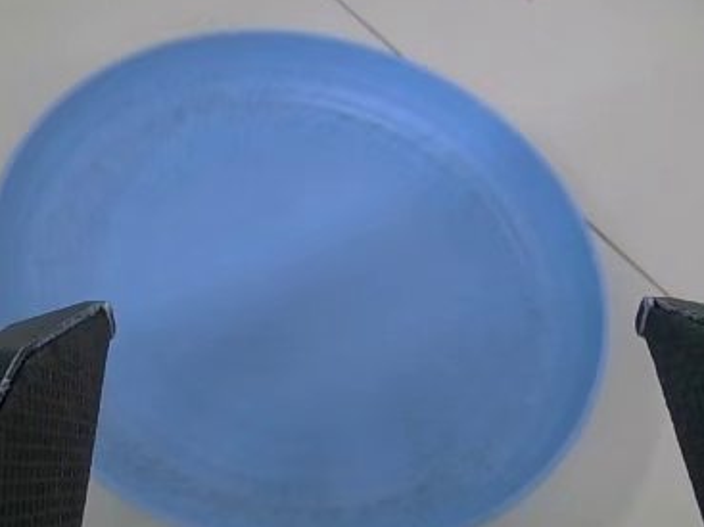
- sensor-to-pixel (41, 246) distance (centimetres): 23
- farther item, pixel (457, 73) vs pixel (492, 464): pixel (457, 73)
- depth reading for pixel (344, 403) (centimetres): 23
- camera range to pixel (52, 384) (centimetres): 8
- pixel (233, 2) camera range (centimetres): 34
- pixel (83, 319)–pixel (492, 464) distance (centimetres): 17
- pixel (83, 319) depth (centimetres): 9
